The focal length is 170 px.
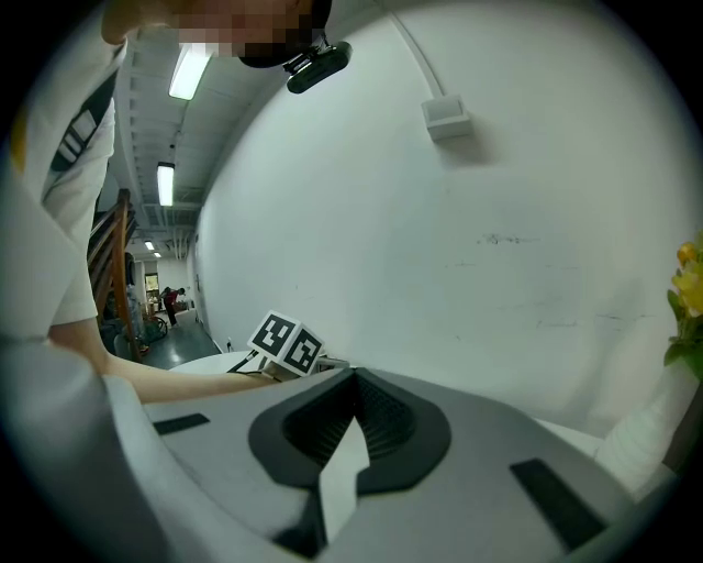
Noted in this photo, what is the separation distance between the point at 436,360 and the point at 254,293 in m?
0.85

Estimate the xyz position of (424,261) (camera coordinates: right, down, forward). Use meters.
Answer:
(0.139, -0.045, 0.315)

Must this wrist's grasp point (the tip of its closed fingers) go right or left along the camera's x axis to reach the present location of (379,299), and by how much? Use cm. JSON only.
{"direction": "right", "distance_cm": 6.5}

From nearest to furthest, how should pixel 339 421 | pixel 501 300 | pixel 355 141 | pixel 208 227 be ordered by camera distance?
pixel 339 421
pixel 501 300
pixel 355 141
pixel 208 227

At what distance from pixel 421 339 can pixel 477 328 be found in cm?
11.6

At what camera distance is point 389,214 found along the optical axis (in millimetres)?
345

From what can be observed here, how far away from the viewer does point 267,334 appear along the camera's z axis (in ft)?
0.70

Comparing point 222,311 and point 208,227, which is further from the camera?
point 208,227

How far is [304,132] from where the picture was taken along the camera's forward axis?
478 millimetres

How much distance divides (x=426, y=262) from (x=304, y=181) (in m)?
0.47

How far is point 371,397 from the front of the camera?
0.09 meters

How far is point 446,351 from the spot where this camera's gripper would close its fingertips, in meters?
0.29

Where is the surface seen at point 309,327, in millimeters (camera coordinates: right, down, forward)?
(-156, 151, 551)

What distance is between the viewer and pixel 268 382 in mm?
201

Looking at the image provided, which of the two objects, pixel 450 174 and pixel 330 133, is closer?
pixel 450 174

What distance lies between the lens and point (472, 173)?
23.7 centimetres

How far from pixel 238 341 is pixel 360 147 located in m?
1.42

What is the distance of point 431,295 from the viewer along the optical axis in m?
0.31

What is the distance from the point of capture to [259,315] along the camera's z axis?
0.78 m

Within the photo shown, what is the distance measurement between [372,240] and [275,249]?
0.45 meters

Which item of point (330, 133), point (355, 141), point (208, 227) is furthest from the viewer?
point (208, 227)

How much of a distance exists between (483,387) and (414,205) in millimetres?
406

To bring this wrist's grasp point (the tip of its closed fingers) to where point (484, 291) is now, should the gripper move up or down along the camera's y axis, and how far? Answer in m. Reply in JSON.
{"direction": "up", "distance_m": 0.038}

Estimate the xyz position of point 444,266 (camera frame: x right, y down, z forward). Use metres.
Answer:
(0.171, -0.032, 0.294)

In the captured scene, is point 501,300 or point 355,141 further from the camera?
point 355,141

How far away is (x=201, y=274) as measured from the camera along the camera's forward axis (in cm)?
194.8

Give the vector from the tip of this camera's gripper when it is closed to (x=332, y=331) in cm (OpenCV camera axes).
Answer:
(-6.0, 9.2, 38.1)
